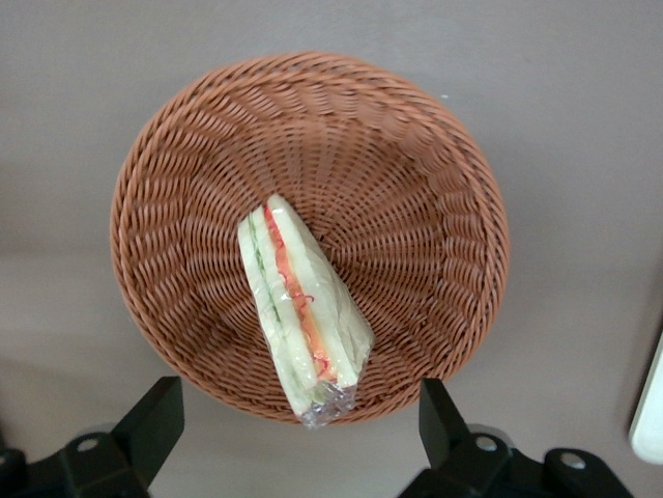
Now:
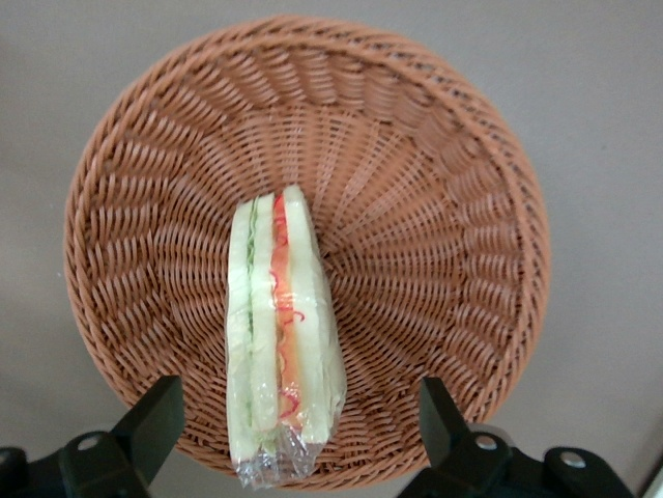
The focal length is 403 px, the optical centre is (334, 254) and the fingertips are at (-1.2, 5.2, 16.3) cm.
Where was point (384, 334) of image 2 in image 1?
[391, 282]
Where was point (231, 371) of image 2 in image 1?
[274, 354]
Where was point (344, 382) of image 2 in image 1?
[368, 330]
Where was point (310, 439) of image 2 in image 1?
[344, 384]
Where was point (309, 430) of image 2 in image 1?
[341, 378]
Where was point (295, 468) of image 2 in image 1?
[339, 407]
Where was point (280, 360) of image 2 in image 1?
[306, 336]
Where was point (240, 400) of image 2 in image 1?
[287, 373]
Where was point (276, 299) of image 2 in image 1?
[289, 291]
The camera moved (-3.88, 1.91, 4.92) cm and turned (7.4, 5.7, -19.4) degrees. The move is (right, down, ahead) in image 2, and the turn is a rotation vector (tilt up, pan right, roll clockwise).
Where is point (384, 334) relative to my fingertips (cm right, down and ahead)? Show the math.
In image 1: (391, 282)
Lens distortion: small
With the camera's turn undone = (391, 282) rotated by (-7.4, -5.7, 19.4) degrees = (331, 345)
Disparity in x = 331 - 384 = -53 px
Pixels from centre = 331 - 334 = -3 px
Depth = (focal length · move right - pixels from centre · move ahead) / disparity = (403 · (-3.88) - (-3) · 4.92) / (-53) = (-1563.64 - (-14.76)) / (-53) = -1548.88 / (-53) = 29.2 cm
Right of the camera = (x - centre x) · depth / focal length = (384 - 334) · 29.2 / 403 = 3.6 cm
Down from the camera = (y - centre y) · depth / focal length = (334 - 254) · 29.2 / 403 = 5.8 cm
Offset = (right, down, depth) - fingertips = (3.6, 5.8, 29.2) - (-1.2, 5.2, 16.3) = (4.8, 0.6, 12.9) cm
Between the fingers? no
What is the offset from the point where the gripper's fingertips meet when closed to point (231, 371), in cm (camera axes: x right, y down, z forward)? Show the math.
In image 1: (274, 354)
Lens distortion: small
With the camera's turn undone = (274, 354) rotated by (-7.4, -5.7, 19.4) degrees = (189, 379)
Disparity in x = 189 - 231 = -42 px
Pixels from centre = 189 - 334 = -145 px
Depth = (focal length · move right - pixels from centre · move ahead) / disparity = (403 · (-3.88) - (-145) · 4.92) / (-42) = (-1563.64 - (-713.4)) / (-42) = -850.24 / (-42) = 20.2 cm
Right of the camera = (x - centre x) · depth / focal length = (231 - 334) · 20.2 / 403 = -5.2 cm
Down from the camera = (y - centre y) · depth / focal length = (371 - 254) · 20.2 / 403 = 5.9 cm
Offset = (right, down, depth) - fingertips = (-5.2, 5.9, 20.2) - (-1.2, 5.2, 16.3) = (-4.0, 0.7, 3.9) cm
Between the fingers? no
